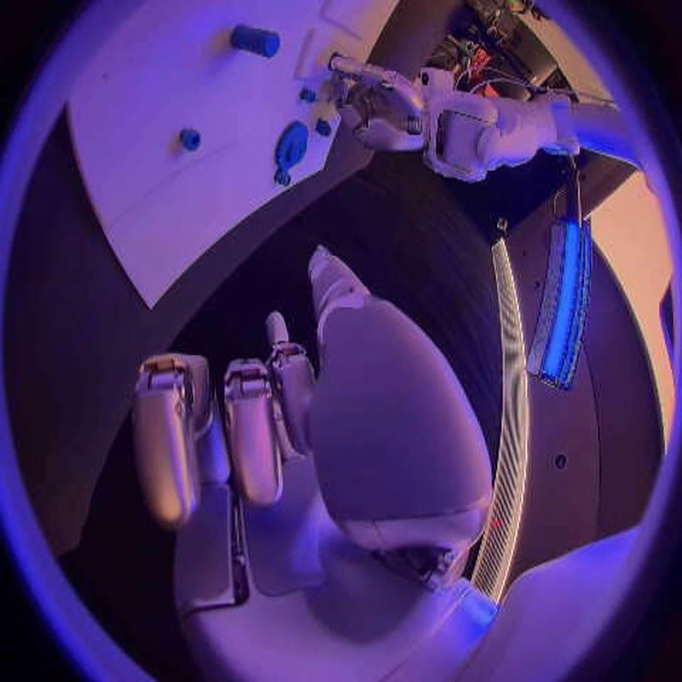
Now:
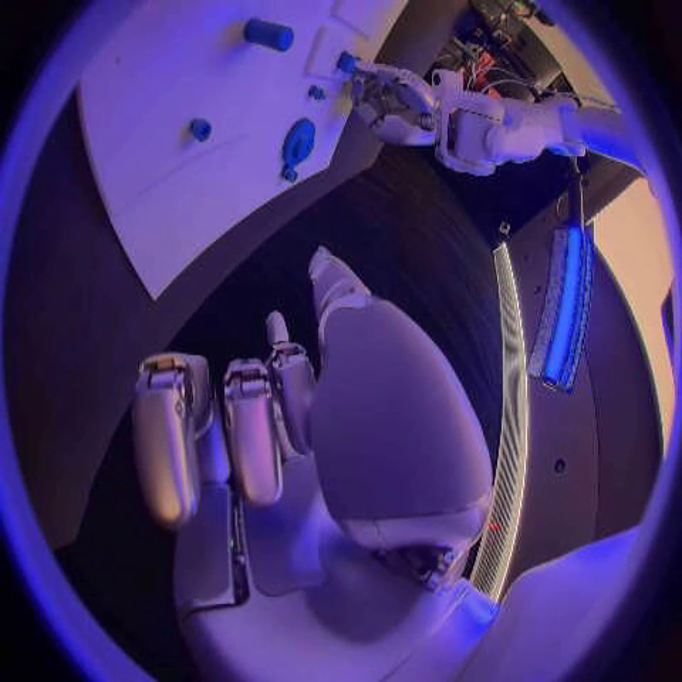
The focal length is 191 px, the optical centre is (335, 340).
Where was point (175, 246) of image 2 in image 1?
[171, 252]
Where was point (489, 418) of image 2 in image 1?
[489, 417]
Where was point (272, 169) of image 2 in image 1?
[266, 173]
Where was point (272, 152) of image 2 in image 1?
[264, 157]
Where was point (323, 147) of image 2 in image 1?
[316, 149]
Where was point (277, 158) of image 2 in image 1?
[271, 162]
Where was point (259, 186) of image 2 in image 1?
[253, 191]
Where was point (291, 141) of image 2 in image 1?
[284, 145]
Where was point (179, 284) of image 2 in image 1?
[176, 289]
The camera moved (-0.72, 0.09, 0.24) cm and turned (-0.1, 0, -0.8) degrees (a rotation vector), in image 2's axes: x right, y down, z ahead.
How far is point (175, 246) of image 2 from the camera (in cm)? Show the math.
Same point in image 1: (171, 252)
Lens distortion: too large to triangulate
Estimated depth ≈ 15.1 cm
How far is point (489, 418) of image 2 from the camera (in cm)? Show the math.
Same point in image 1: (489, 417)
Lens distortion: too large to triangulate
Estimated depth ≈ 101.5 cm
